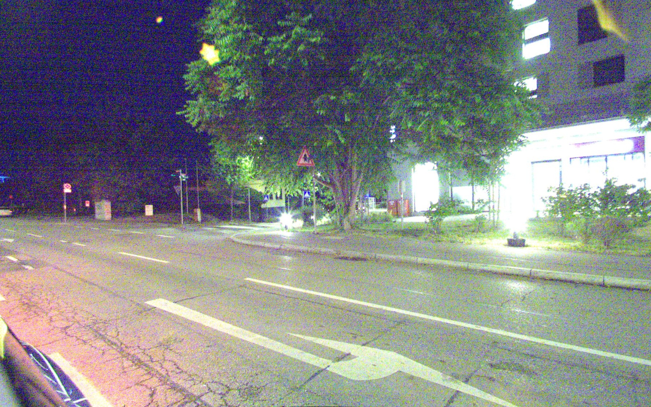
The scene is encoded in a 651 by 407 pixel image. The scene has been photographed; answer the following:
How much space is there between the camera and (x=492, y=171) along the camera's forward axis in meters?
10.2

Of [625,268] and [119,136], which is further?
[119,136]

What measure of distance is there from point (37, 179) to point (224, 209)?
65.0ft

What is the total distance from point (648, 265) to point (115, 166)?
105 feet

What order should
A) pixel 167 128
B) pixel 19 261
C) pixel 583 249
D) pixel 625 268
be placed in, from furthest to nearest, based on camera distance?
pixel 167 128, pixel 19 261, pixel 583 249, pixel 625 268

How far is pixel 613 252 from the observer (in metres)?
7.24

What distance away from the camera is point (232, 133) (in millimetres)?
11765

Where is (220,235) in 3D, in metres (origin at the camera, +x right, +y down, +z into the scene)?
(-5.03, 1.60, 17.03)

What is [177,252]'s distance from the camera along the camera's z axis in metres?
10.1

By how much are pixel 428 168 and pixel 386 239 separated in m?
4.00

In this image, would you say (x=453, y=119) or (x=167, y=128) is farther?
(x=167, y=128)

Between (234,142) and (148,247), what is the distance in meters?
4.49

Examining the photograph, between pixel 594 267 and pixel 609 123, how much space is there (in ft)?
40.8

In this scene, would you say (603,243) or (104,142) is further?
(104,142)

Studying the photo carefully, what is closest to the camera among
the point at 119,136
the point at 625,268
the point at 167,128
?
the point at 625,268

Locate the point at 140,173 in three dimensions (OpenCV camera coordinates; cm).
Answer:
(-1554, -242, 2916)

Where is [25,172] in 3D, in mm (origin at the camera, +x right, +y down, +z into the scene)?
(-38729, -3771, 44473)

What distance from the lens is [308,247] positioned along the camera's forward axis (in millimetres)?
9838

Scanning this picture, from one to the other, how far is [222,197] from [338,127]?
3153cm

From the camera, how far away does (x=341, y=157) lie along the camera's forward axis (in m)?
12.5

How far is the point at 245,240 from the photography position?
11885mm

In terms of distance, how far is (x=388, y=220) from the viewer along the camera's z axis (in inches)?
759

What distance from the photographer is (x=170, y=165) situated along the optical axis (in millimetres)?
31552
